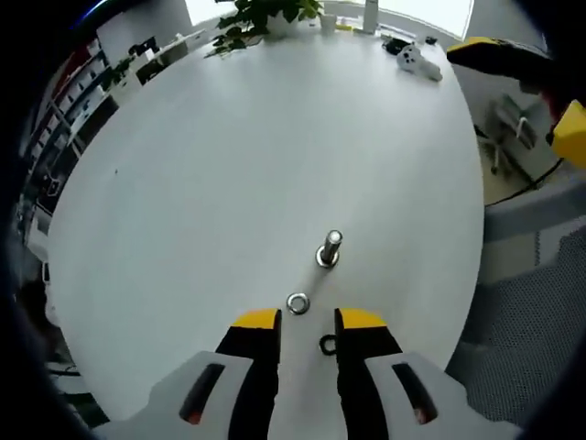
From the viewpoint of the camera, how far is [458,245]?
16.5cm

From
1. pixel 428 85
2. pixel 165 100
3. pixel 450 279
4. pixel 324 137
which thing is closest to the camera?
pixel 450 279

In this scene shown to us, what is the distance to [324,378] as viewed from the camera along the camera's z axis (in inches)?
5.08

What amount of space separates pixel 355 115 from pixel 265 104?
13.9 cm

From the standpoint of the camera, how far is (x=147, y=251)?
6.97 inches

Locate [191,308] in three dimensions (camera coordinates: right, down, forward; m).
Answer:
(-0.111, 0.083, 0.154)

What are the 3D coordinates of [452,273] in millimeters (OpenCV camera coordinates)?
(155, 52, 155)

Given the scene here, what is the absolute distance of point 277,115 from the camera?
0.248 m

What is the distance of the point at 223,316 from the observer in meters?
0.152

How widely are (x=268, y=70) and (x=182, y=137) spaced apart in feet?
0.795

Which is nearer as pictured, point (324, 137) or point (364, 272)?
point (364, 272)

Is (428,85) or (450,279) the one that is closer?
(450,279)

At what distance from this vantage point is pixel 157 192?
0.209 m

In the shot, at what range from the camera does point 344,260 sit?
0.552 feet

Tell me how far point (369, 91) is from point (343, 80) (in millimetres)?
57

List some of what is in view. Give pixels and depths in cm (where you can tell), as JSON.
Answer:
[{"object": "white counter", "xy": [230, 164], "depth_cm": 21.5}, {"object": "silver washer", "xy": [297, 304], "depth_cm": 15.6}, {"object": "threaded stud", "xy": [330, 249]}]

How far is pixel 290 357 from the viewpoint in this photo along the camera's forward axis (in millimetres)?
138

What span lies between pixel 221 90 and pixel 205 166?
0.717 feet
